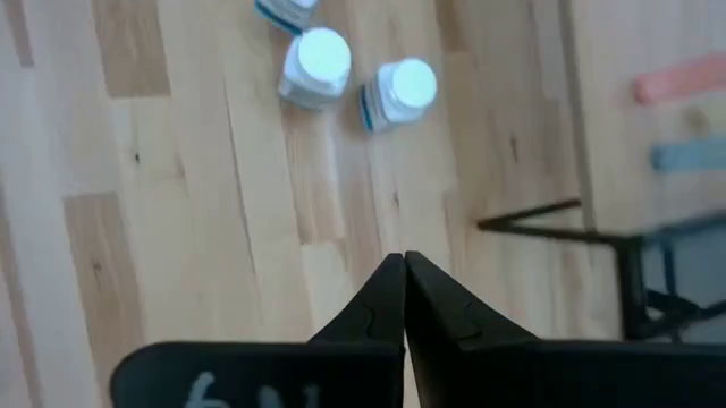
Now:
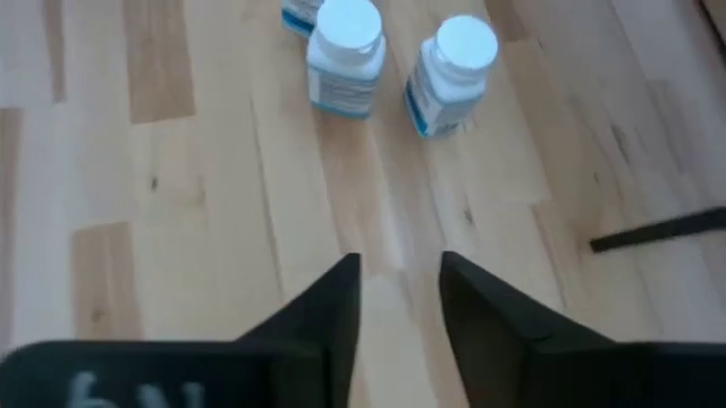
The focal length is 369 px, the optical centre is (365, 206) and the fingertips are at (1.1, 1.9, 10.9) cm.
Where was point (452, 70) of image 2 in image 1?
[400, 105]
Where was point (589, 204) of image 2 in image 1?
[481, 193]
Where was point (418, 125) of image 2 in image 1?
[366, 123]
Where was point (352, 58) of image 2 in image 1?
[323, 85]
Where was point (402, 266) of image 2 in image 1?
[343, 235]
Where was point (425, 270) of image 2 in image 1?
[359, 239]
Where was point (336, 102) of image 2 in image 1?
[301, 101]
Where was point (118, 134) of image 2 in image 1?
[94, 108]
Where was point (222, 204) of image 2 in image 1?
[200, 180]
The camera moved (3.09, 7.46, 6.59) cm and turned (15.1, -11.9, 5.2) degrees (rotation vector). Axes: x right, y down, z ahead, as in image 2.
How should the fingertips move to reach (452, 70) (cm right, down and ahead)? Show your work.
In image 1: (400, 105)
Lens distortion: small
With the camera's turn undone = (400, 105) rotated by (-15.1, 11.9, -5.2) degrees = (472, 197)
Shift in y = 197 - 70 = 127 px
Pixels from centre = 197 - 206 = -9 px
Depth = (focal length * move down - pixels from centre * move ahead) / shift = (369 * 7.46 - (-9) * 6.59) / 127 = (2752.74 - (-59.31)) / 127 = 2812.05 / 127 = 22.1 cm
Right of the camera = (x - centre x) * depth / focal length = (452 - 365) * 22.1 / 369 = 5.2 cm
Down from the camera = (y - centre y) * depth / focal length = (70 - 206) * 22.1 / 369 = -8.1 cm
From the fingertips = (right, down, depth) - fingertips = (5.2, -8.1, 22.1) - (1.1, 1.9, 10.9) = (4.1, -10.0, 11.2) cm
Between the fingers? no
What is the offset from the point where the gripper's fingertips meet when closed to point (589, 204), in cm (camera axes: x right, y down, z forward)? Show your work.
In image 1: (481, 193)
Lens distortion: small
With the camera's turn undone = (481, 193) rotated by (-15.1, 11.9, -5.2) degrees = (580, 280)
Shift in y = 280 - 204 = 76 px
Pixels from centre = 280 - 206 = 74 px
Depth = (focal length * move down - pixels from centre * move ahead) / shift = (369 * 7.46 - 74 * 6.59) / 76 = (2752.74 - 487.66) / 76 = 2265.08 / 76 = 29.8 cm
Right of the camera: about 18.3 cm
Down from the camera: about -0.1 cm
From the fingertips = (right, down, depth) - fingertips = (18.3, -0.1, 29.8) - (1.1, 1.9, 10.9) = (17.2, -2.0, 18.9) cm
Between the fingers? no
